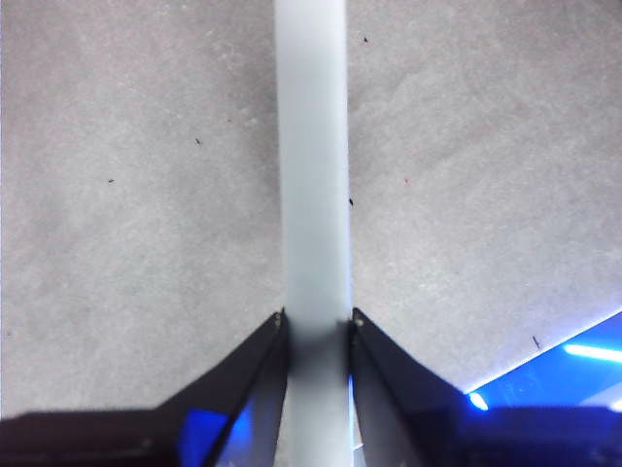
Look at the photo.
Please give distance of the cup brush at (311, 156) from the spot at pixel (11, 390). Tell me briefly. -> 34.3 cm or so.
Checking: how far is the spot at pixel (37, 403) from my camera right now? Tell me briefly. -> 32.8 cm or so.
Estimate the camera's range to the cup brush at (311, 156). Tell me briefly. -> Looks like 11.5 cm.
Say how far the spot at pixel (417, 393) is from the spot at pixel (385, 374). Tell me briefly. -> It comes to 0.9 cm.
What is the depth value of the spot at pixel (385, 374)? Tell me briefly. -> Depth: 9.0 cm.
What's the distance from my viewpoint to the spot at pixel (155, 191)? Tell me briefly. -> Its depth is about 33.7 cm.
Check whether the distance from the camera to the spot at pixel (417, 393) exceeds 11 cm. -> no
For this image, determine the depth of the spot at pixel (20, 328). Tell me briefly. -> That's 33.5 cm.
